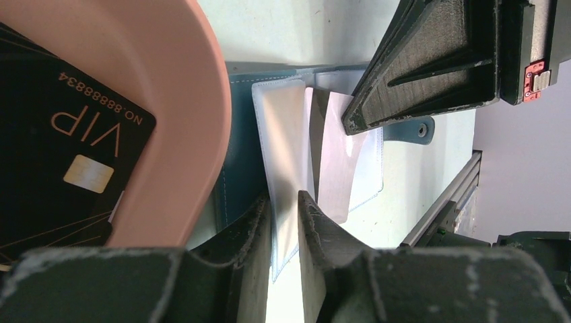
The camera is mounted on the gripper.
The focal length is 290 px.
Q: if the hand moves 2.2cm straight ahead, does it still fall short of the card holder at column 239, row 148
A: no
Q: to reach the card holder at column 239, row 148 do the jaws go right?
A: no
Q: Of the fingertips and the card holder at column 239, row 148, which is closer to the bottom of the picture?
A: the fingertips
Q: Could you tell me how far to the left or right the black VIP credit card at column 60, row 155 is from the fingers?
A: 6.2cm left
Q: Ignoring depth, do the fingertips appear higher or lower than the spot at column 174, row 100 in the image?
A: lower
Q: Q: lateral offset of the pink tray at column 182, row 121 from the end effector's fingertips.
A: 3.2cm left
